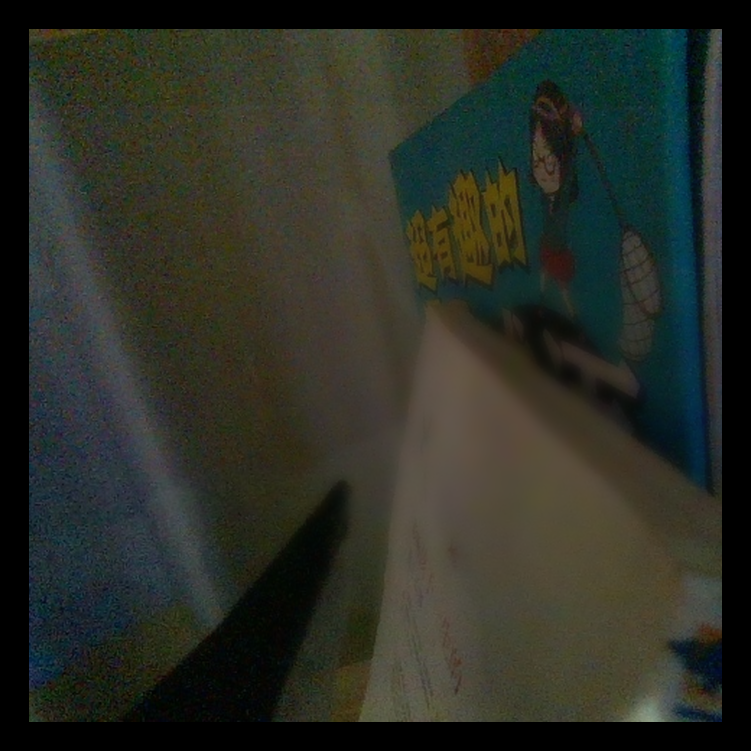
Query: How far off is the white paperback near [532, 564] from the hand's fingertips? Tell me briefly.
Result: The gap between the jaw tips and the white paperback near [532, 564] is about 2.9 cm.
